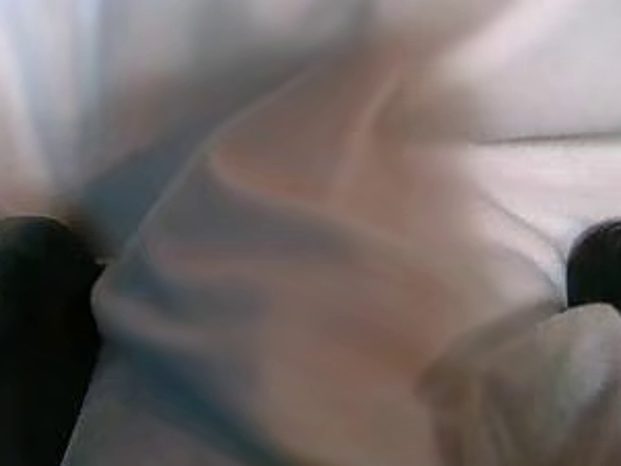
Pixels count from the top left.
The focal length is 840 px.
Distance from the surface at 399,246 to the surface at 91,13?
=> 4.8 cm
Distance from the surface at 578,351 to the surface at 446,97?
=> 3.0 cm
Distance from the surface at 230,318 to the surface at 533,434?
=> 2.8 cm
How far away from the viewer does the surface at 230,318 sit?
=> 7.8 cm
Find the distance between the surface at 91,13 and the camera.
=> 10.0 cm
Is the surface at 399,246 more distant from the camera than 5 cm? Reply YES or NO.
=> YES
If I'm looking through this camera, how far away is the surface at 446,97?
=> 8.9 cm
